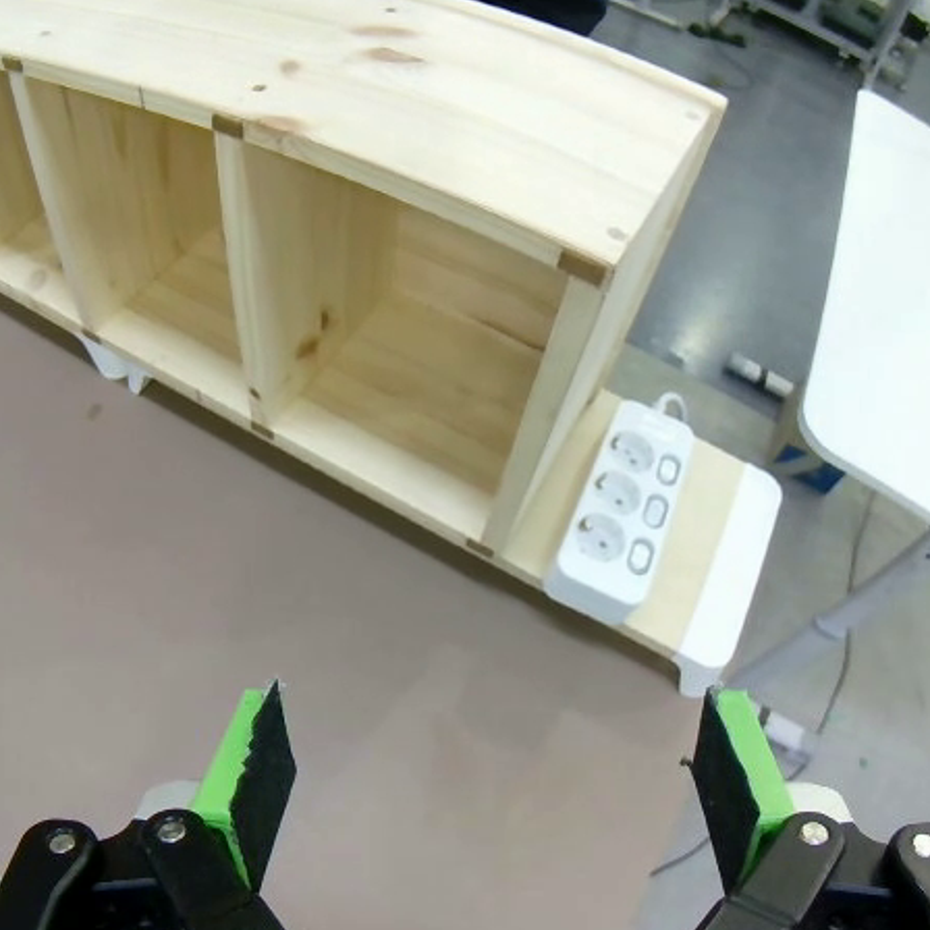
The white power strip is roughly 2.7 inches across.
